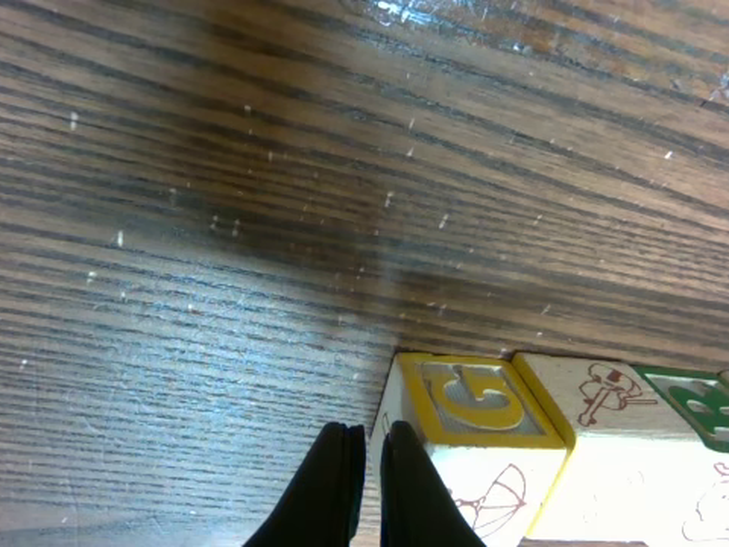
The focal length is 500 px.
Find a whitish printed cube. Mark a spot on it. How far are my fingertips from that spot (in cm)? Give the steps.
Where the fingertips would meet: pixel (350, 449), depth: about 9.5 cm
Whitish printed cube: pixel (463, 400), depth: about 10.4 cm
Forward = object depth - fingertip depth = 10.4 - 9.5 = 0.9 cm
Right of the fingertips: about 2.4 cm
Down from the fingertips: about -0.7 cm
Straight-line distance = sqrt(forward^2 + right^2 + down^2) = sqrt(0.9^2 + 2.4^2 + (-0.7)^2) = 2.7 cm
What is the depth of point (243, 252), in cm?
10.2
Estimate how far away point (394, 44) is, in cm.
8.7
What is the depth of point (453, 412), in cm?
10.0
